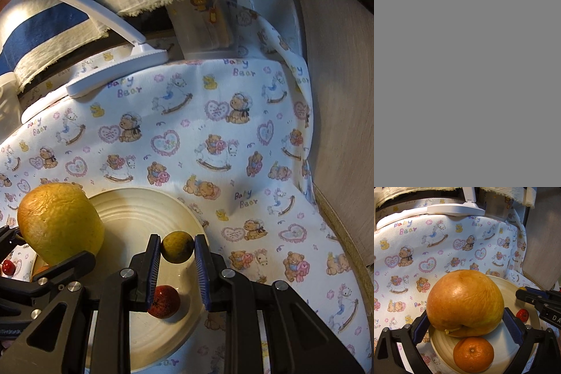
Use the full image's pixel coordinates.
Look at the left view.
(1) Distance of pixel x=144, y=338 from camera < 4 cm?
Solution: No
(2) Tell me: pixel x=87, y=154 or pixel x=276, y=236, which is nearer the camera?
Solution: Pixel x=276, y=236
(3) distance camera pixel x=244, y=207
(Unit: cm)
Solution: 22.8 cm
